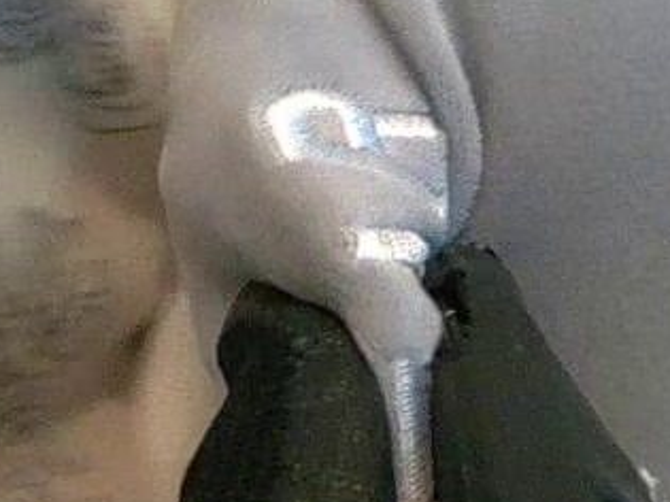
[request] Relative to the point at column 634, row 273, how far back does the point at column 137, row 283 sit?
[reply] Roughly 23.0 cm
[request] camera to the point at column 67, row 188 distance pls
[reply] Roughly 29.0 cm
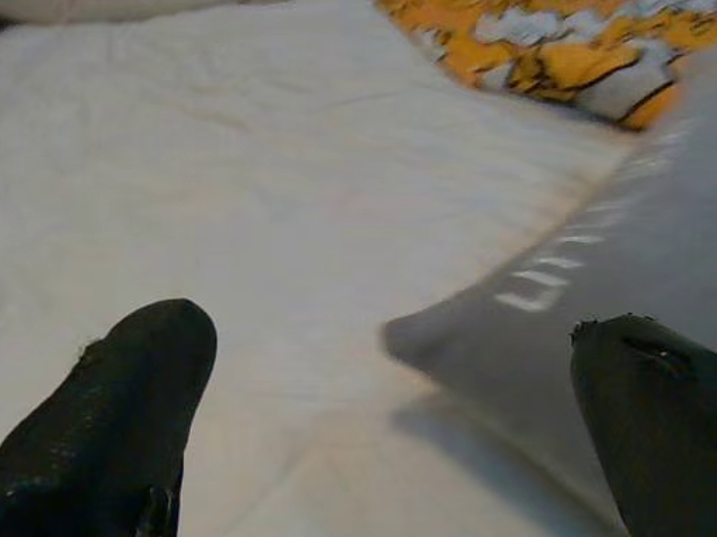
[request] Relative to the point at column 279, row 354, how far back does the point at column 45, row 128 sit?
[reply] Roughly 30.2 cm
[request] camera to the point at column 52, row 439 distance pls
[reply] Roughly 6.1 cm
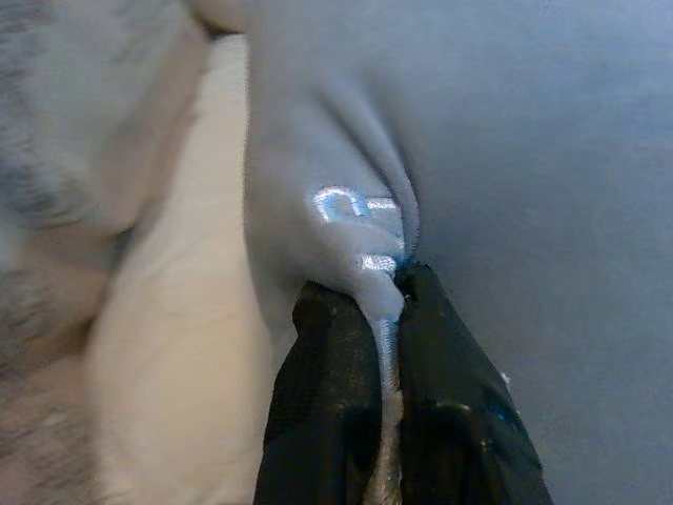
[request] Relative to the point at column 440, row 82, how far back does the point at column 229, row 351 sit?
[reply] Roughly 25.1 cm
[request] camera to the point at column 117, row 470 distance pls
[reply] Roughly 29.6 cm
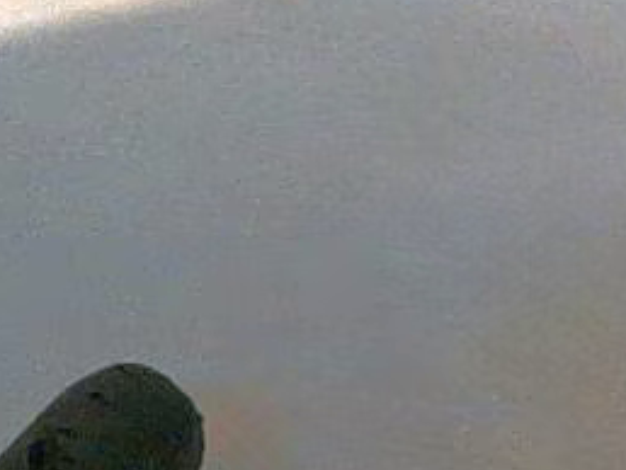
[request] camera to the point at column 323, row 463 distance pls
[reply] Roughly 11.5 cm
